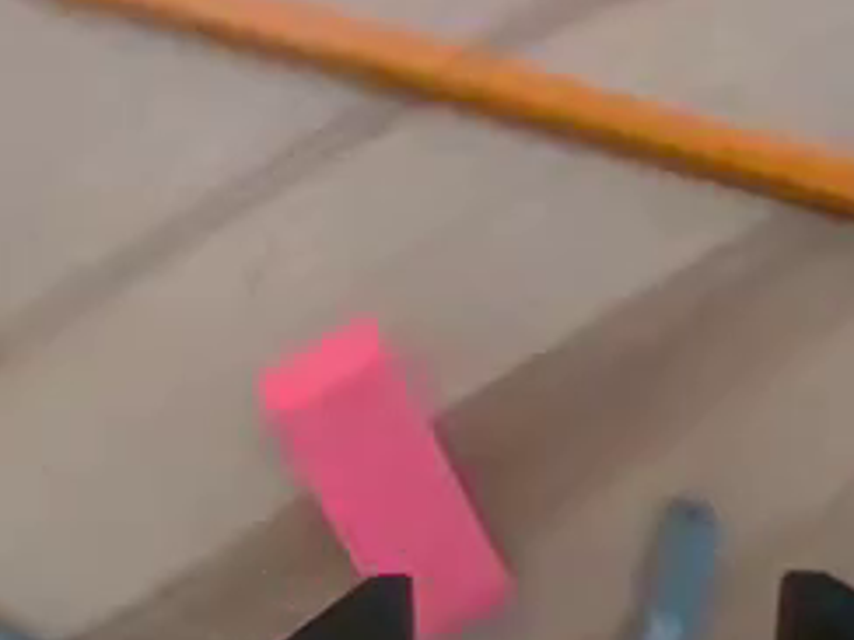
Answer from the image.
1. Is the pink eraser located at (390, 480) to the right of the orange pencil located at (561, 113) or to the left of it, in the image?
left
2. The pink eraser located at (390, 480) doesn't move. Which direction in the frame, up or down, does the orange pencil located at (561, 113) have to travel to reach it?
down
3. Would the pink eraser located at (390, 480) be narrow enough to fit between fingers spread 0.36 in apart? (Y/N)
N
